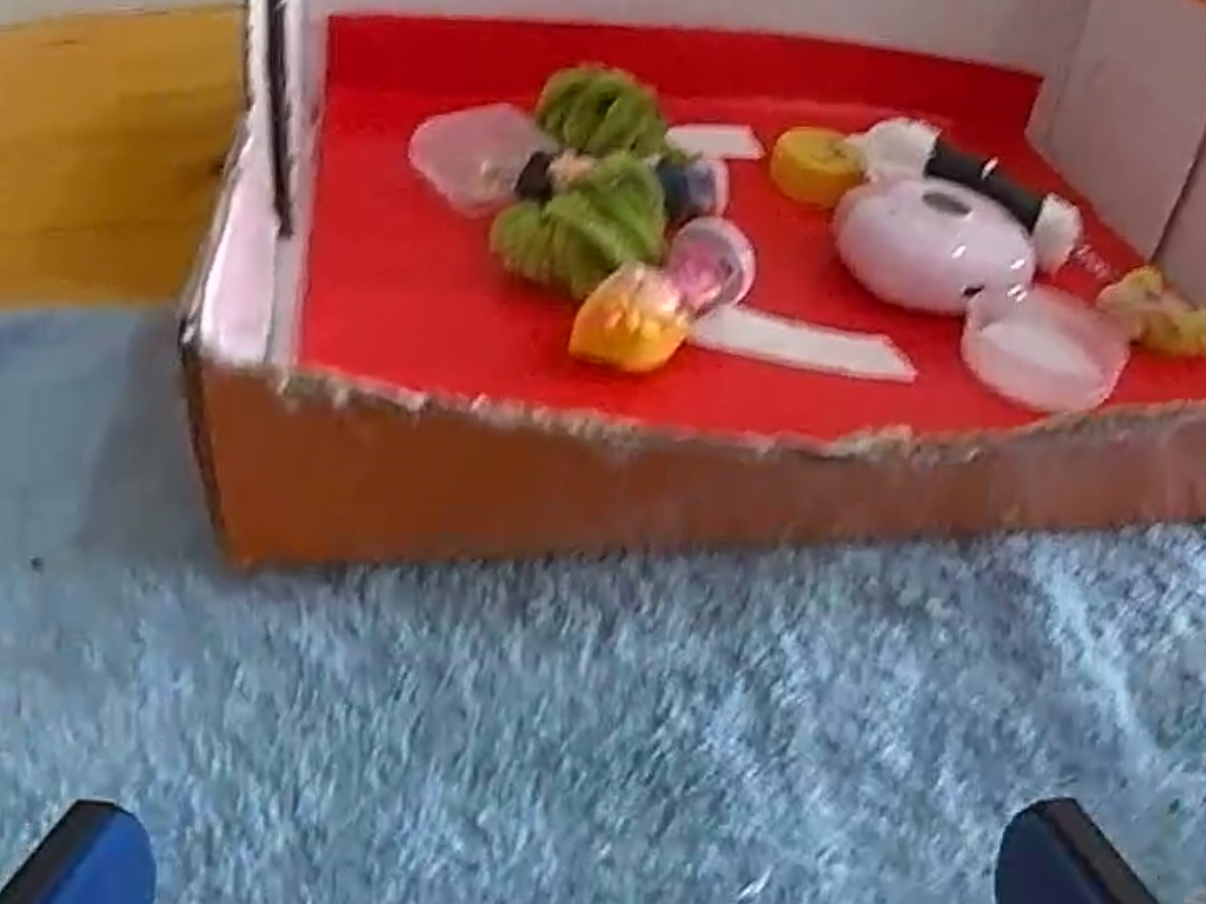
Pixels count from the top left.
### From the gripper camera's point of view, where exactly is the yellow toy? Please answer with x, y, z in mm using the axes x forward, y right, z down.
(197, 11, -37)

